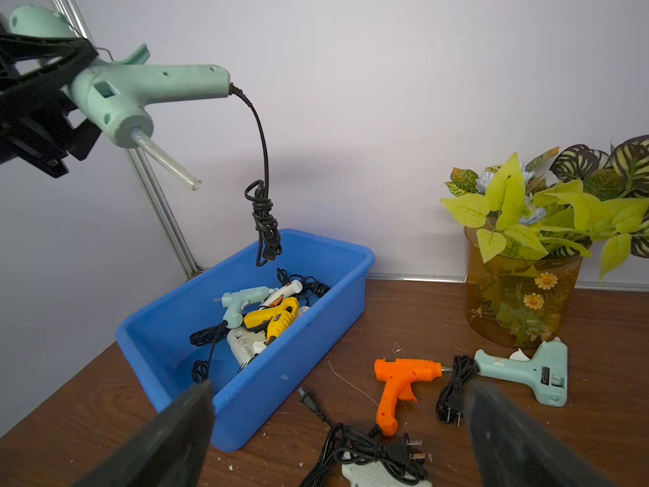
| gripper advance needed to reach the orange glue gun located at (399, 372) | 0.237 metres |
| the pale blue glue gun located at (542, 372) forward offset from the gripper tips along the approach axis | 0.208 metres |
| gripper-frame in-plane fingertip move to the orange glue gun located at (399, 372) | Right: 0.101 metres / down: 0.269 metres |
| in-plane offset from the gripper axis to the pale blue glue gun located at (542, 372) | Right: 0.290 metres / down: 0.232 metres |
